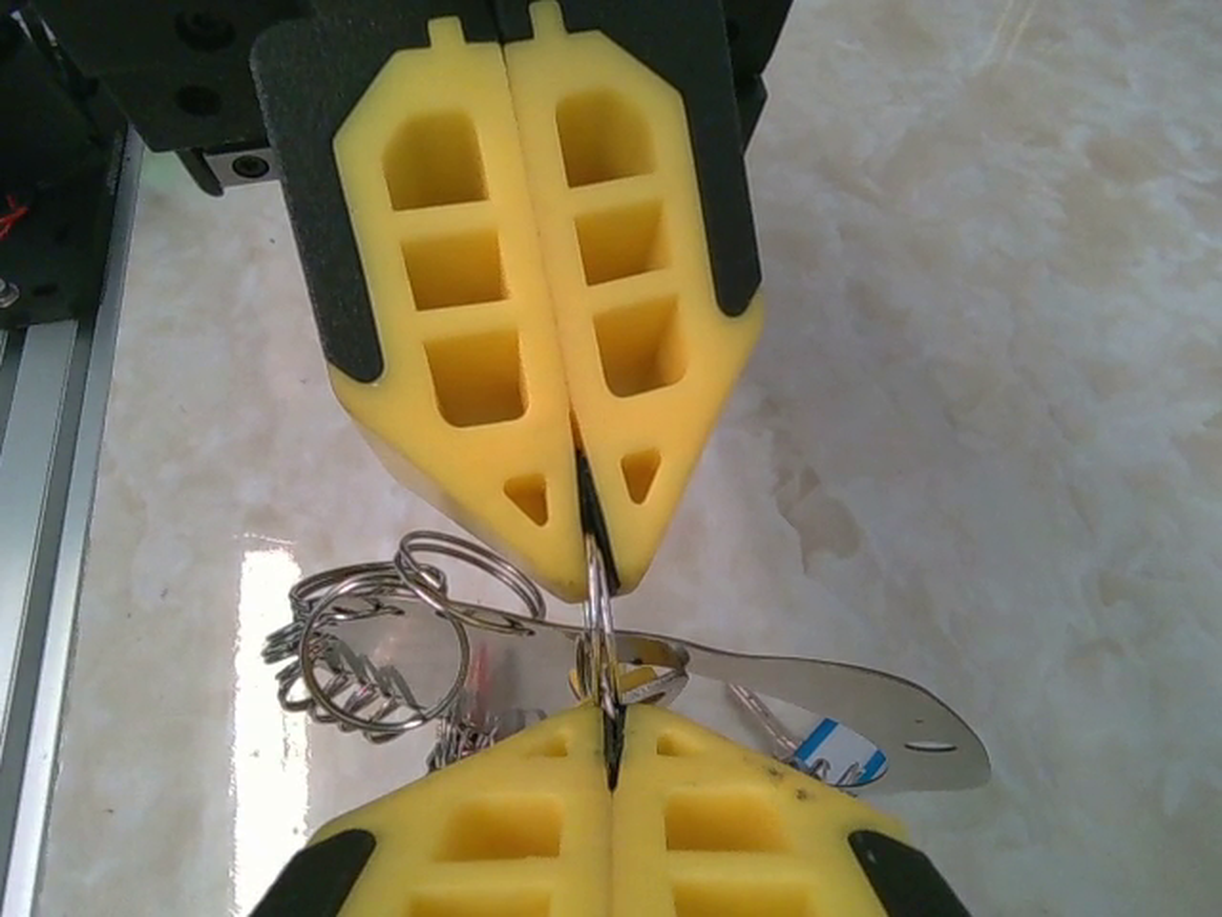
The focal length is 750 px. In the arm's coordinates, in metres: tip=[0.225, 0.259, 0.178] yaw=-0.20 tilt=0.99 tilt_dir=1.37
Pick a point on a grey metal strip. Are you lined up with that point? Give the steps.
Grey metal strip: at (58, 419)
Spot straight below the gripper: (610, 848)
Gap right in the image ≈ -0.231 m
Gap up in the image ≈ 0.160 m
Image right, in the arm's axes = (cos(yaw), sin(yaw)) = (cos(-0.20), sin(-0.20)) = (0.980, -0.199)
Image up, in the arm's axes = (-sin(yaw), cos(yaw)) = (0.199, 0.980)
Move = gap right * image right + gap up * image up = -0.231 * (0.980, -0.199) + 0.160 * (0.199, 0.980) = (-0.195, 0.203) m
Goal = tip + move = (0.225, 0.259) + (-0.195, 0.203) = (0.030, 0.462) m
Distance to move = sqrt((-0.195)^2 + 0.203^2) = 0.281 m
Lined up (within 0.02 m)? 0.281 >= 0.02, so no
